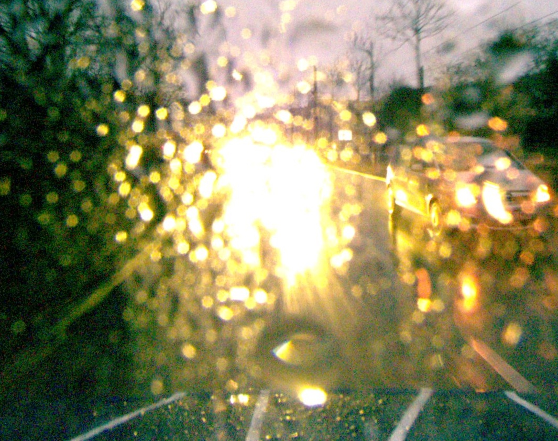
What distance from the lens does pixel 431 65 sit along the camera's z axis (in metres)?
37.9

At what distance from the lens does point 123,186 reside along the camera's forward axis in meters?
12.6

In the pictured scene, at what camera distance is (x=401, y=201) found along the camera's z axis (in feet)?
28.8

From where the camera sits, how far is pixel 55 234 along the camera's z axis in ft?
23.1

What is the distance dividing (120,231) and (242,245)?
2051mm

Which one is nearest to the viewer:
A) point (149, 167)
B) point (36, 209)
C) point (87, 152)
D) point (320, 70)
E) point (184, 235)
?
point (36, 209)

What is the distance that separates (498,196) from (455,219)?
77 centimetres

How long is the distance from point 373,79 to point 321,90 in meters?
13.6

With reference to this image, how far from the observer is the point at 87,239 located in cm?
712

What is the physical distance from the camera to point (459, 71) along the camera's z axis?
120 feet

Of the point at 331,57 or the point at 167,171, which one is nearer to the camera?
the point at 167,171

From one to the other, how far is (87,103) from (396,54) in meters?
12.1

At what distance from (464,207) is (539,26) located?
24.2 m

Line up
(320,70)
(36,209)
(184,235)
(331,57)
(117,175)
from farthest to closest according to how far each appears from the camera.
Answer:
(320,70) → (331,57) → (117,175) → (184,235) → (36,209)

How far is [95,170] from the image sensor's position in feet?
38.9

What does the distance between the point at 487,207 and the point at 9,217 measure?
7.37 meters

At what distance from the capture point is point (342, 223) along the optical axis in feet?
32.6

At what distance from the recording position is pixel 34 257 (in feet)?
19.2

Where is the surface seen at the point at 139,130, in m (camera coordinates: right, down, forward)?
(-7.63, -4.88, 25.18)

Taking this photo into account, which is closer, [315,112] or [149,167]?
[149,167]

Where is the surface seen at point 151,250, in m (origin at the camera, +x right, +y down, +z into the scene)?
(-2.01, 0.44, 7.48)

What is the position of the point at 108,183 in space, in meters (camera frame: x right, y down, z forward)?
(-4.36, -0.95, 12.01)

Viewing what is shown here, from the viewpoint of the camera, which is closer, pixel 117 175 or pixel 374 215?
pixel 374 215
